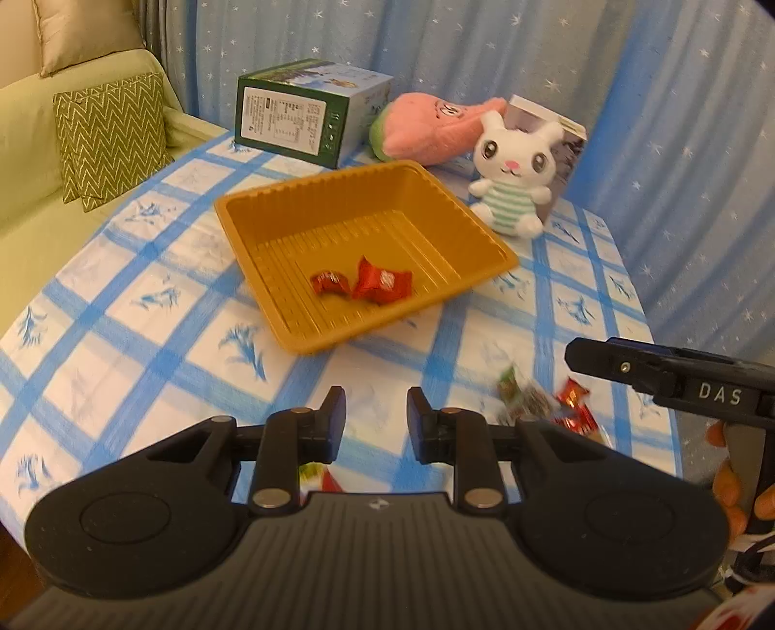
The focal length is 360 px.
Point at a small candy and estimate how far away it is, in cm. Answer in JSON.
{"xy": [378, 285], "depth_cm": 36.2}
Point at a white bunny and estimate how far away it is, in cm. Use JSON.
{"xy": [515, 163], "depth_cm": 45.4}
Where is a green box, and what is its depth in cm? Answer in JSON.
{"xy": [313, 110], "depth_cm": 49.2}
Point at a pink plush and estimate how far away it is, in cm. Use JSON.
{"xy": [421, 128], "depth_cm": 53.0}
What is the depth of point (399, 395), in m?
0.32
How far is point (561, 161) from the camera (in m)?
0.49
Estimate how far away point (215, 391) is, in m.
0.28
